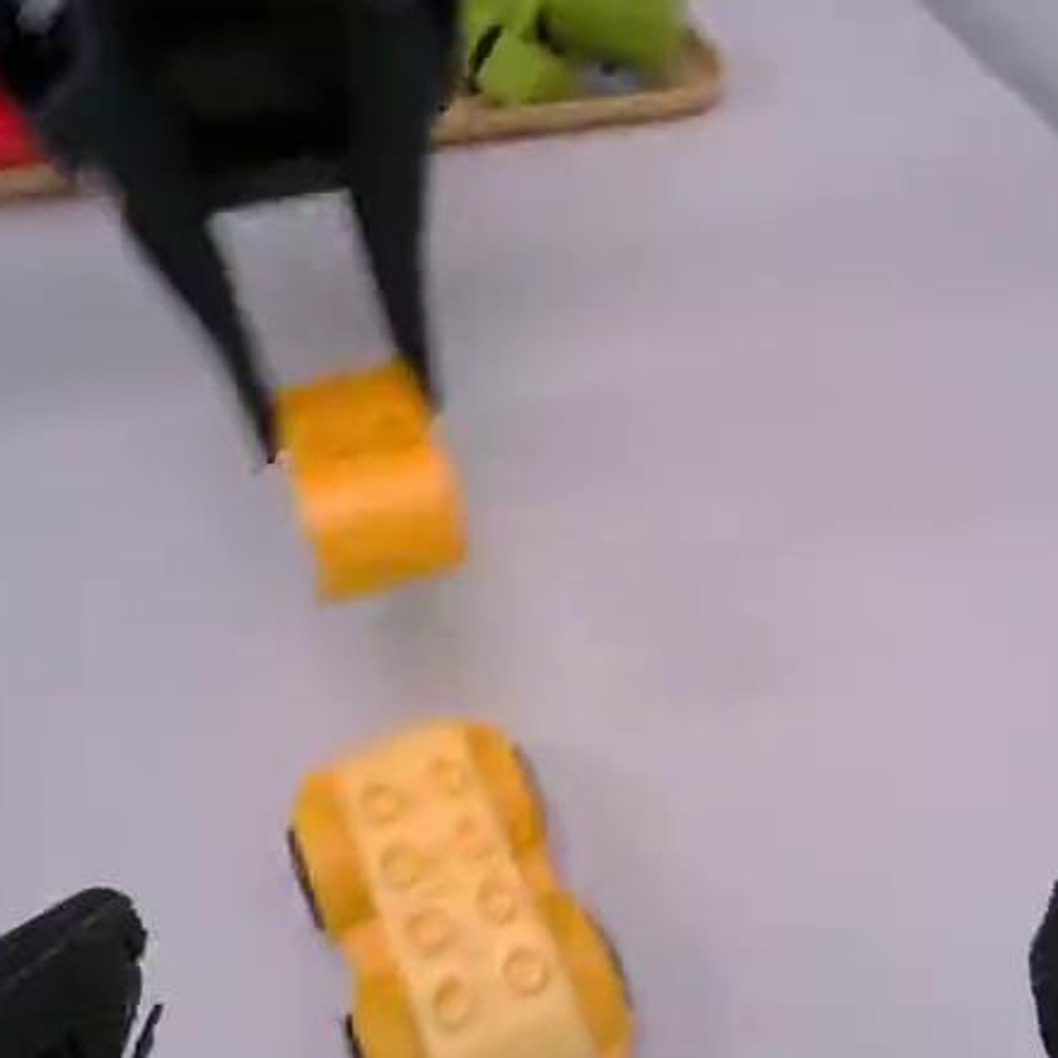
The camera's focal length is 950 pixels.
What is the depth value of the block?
19.4 centimetres.

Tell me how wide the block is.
3.2 centimetres.

